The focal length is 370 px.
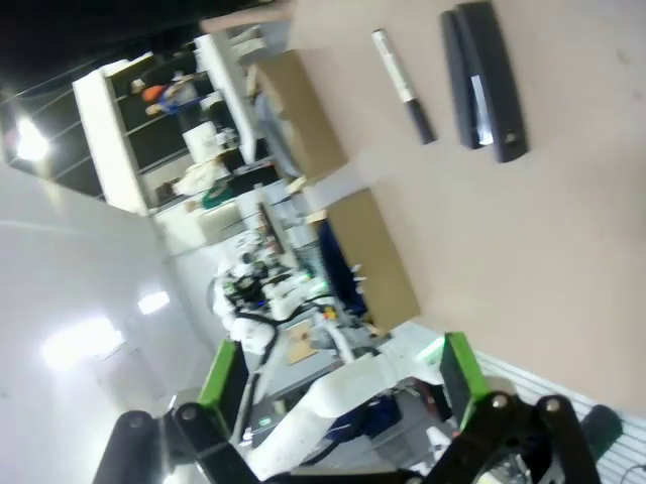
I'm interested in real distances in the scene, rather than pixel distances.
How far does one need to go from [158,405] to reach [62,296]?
141.4 cm

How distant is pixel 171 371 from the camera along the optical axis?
3823 millimetres

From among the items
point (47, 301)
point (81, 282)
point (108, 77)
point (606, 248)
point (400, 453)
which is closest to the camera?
point (606, 248)

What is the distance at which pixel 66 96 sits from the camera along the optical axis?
4559mm

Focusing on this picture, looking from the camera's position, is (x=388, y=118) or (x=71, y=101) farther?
(x=71, y=101)

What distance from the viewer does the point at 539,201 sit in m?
0.262

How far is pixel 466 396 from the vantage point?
0.104 m

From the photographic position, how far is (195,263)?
586.8cm

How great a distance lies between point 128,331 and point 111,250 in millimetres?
1093

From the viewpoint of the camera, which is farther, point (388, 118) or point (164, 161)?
point (164, 161)

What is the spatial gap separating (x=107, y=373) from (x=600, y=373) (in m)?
3.122

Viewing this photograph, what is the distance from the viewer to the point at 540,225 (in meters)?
0.271

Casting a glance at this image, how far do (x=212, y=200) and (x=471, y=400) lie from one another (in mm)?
4897

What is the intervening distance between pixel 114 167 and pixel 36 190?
9.357 ft

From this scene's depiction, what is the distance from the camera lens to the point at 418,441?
3.732 metres

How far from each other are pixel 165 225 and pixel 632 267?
20.498ft

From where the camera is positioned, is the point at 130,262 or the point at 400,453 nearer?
the point at 400,453

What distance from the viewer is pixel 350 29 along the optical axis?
0.400 meters

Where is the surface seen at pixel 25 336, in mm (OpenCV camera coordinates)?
(-1852, 546, 1680)

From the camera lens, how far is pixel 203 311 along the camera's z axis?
5.910 metres

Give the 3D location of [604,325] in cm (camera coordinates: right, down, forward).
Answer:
(23.4, 6.4, 23.5)

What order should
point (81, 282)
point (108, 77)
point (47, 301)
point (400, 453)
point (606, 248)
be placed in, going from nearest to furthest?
1. point (606, 248)
2. point (47, 301)
3. point (81, 282)
4. point (400, 453)
5. point (108, 77)

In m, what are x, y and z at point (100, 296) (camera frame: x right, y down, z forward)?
(-2.136, 0.463, 3.022)
